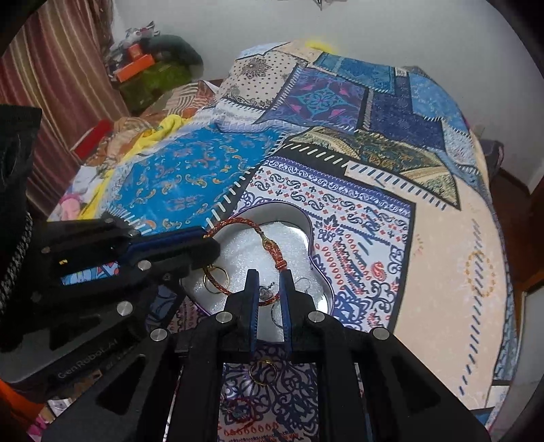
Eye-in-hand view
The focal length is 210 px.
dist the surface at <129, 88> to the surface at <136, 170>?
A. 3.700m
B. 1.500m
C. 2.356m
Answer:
B
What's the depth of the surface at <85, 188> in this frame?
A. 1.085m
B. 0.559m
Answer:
B
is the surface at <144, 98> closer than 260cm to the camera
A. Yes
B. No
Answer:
A
